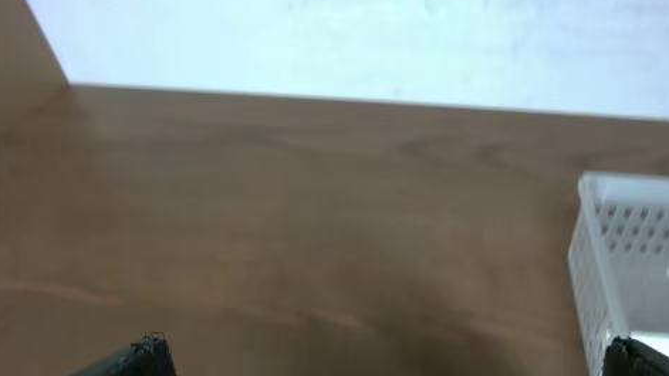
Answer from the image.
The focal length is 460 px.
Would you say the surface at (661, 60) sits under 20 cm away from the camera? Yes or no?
no

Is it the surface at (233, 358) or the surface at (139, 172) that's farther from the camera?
surface at (139, 172)

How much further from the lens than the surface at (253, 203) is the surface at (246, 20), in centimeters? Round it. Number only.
9

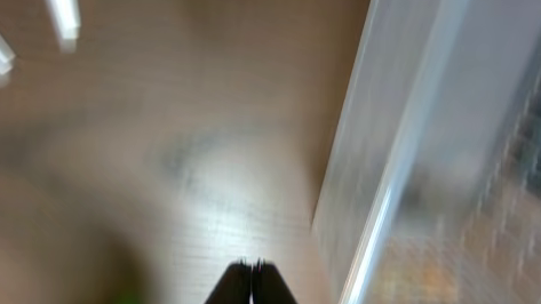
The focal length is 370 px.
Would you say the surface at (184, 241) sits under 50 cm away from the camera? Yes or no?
yes

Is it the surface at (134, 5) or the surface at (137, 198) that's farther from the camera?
surface at (137, 198)

